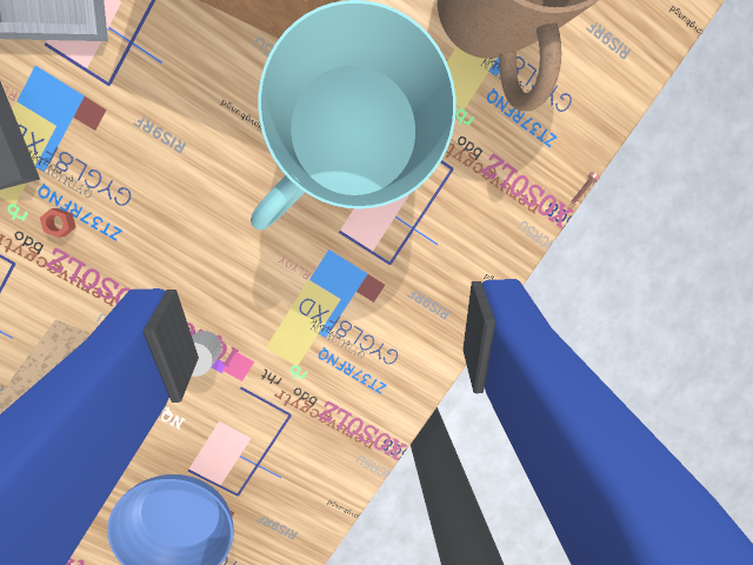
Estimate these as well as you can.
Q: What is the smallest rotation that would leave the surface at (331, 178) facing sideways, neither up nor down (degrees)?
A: Approximately 90 degrees.
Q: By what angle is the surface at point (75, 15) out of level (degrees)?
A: Approximately 0 degrees.
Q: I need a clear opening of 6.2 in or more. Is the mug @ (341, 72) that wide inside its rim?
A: No.
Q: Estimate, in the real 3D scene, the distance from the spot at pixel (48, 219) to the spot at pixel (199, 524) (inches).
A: Approximately 9.6 in.
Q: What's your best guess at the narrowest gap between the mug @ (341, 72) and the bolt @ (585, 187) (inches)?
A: Approximately 4.5 in.
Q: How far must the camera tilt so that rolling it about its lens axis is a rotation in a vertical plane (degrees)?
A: Approximately 78 degrees.
